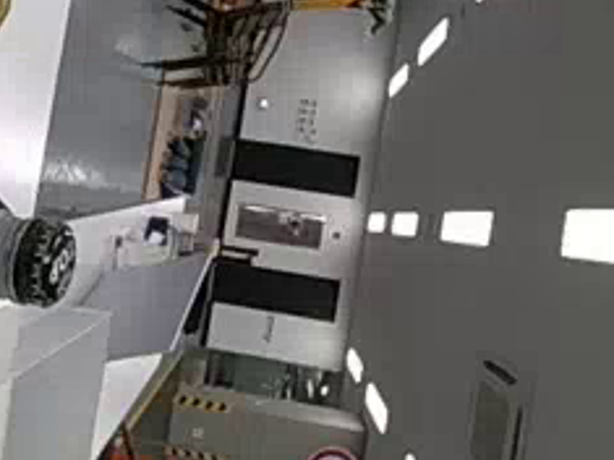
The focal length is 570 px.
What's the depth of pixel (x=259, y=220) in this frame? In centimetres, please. 735.1 cm
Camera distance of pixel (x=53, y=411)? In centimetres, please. 49.5 cm
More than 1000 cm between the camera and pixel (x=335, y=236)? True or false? false
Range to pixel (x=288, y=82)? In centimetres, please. 728.8 cm
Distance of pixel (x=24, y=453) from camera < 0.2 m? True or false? false
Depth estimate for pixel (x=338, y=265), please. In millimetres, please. 7821 mm
